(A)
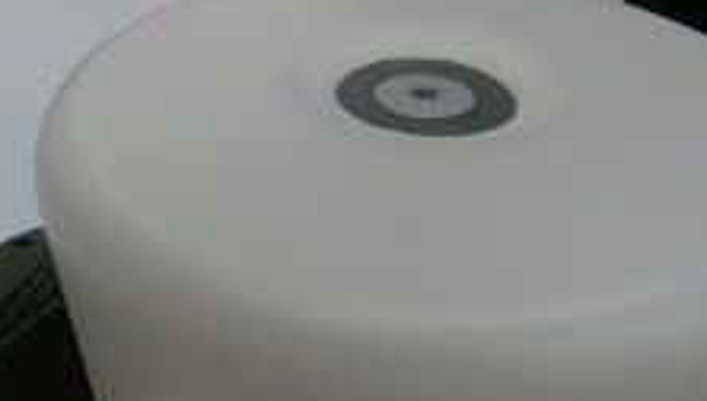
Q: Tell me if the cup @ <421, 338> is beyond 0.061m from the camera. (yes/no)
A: No
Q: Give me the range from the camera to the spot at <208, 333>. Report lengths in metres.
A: 0.052
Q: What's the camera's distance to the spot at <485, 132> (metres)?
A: 0.068
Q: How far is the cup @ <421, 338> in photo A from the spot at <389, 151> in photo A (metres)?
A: 0.021
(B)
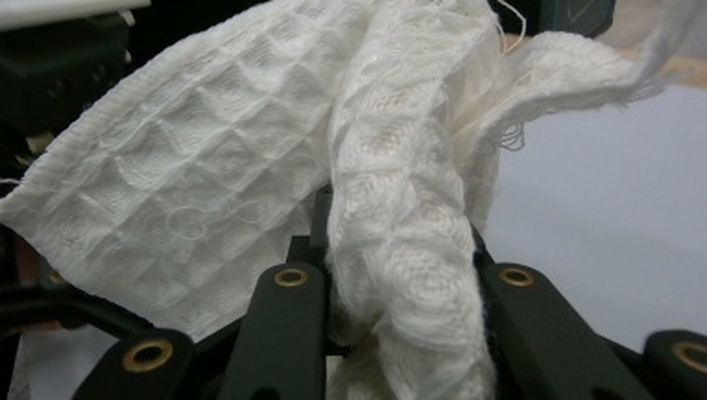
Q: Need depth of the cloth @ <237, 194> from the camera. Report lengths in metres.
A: 0.101
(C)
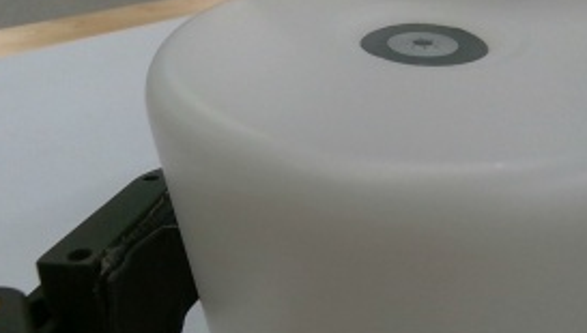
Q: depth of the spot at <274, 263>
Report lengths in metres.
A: 0.057
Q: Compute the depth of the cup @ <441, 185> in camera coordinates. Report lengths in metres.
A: 0.046
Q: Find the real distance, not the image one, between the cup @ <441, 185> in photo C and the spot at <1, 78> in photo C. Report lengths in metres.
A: 0.360
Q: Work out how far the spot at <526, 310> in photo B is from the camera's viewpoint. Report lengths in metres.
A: 0.066
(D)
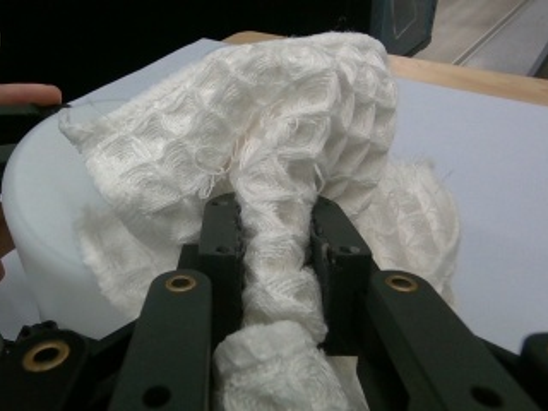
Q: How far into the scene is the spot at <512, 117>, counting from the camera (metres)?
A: 0.345
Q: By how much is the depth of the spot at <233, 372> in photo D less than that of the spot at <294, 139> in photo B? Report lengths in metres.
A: 0.034
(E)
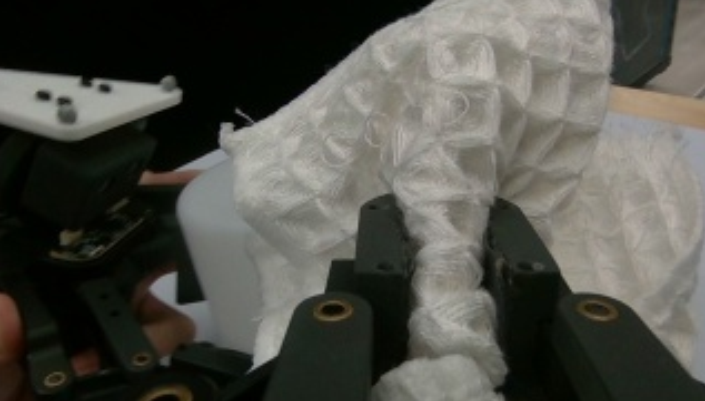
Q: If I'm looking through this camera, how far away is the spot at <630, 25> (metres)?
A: 1.538
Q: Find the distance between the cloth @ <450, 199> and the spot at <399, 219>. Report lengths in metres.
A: 0.011
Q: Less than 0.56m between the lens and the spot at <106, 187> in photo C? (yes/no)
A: Yes
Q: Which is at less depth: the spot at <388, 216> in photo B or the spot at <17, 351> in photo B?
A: spot at <388, 216> in photo B
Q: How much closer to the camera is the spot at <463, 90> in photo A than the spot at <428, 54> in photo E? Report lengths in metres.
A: 0.024
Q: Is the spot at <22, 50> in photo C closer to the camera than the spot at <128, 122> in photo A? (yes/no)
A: No
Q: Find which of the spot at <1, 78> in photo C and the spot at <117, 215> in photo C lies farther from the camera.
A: spot at <1, 78> in photo C
